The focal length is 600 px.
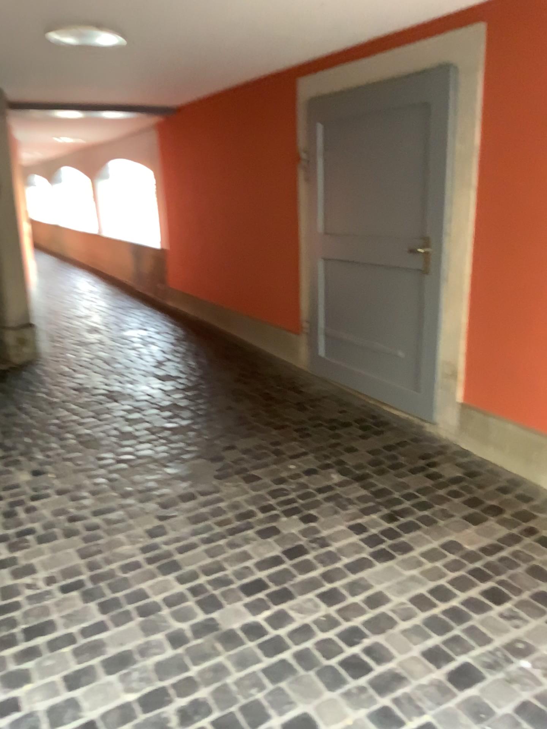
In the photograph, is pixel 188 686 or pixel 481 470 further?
pixel 481 470

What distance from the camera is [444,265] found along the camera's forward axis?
3129mm

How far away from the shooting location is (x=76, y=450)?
327cm

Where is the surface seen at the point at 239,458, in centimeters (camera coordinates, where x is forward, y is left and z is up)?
(316, 19, -51)

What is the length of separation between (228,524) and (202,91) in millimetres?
3780

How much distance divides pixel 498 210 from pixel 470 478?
1.28 meters

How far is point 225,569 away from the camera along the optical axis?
2.27m

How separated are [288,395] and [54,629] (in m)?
2.29

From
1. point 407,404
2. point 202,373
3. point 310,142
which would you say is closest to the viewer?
point 407,404

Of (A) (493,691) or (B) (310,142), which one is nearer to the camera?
(A) (493,691)

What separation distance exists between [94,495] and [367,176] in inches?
91.8

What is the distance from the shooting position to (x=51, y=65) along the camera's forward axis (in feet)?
12.1

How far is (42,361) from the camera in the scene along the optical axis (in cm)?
479

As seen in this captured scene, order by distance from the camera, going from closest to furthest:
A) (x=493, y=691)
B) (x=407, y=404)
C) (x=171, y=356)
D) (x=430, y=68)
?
(x=493, y=691) → (x=430, y=68) → (x=407, y=404) → (x=171, y=356)

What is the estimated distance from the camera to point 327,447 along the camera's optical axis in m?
3.28

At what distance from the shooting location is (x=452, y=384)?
10.6ft

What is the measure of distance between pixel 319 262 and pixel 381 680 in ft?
9.46

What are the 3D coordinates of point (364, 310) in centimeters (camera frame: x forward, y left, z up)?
(379, -57, 33)

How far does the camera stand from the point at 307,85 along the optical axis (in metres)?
3.90

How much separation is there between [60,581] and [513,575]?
1.67 meters

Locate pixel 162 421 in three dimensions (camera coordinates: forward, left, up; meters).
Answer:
(3.62, 0.68, -0.36)

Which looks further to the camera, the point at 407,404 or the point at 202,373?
the point at 202,373

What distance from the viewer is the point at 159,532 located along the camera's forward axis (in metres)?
2.50
